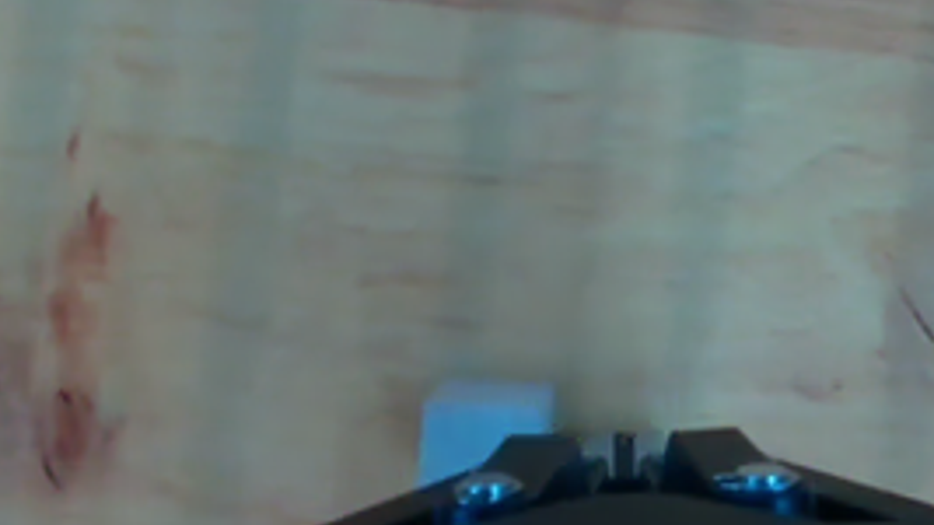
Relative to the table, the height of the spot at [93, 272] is zero centimetres.
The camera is twenty-eight centimetres above the table.
